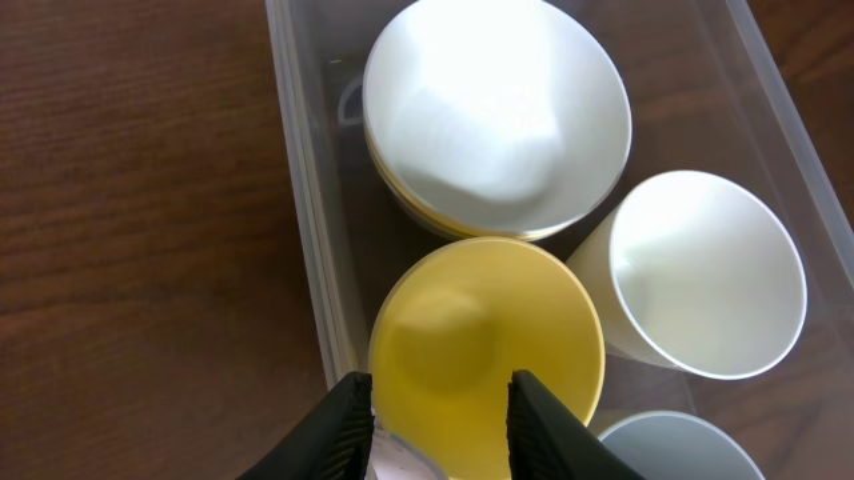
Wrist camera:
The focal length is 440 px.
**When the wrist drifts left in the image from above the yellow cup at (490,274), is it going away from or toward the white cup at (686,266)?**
Away from.

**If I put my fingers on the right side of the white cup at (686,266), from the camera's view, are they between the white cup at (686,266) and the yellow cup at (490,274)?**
No.

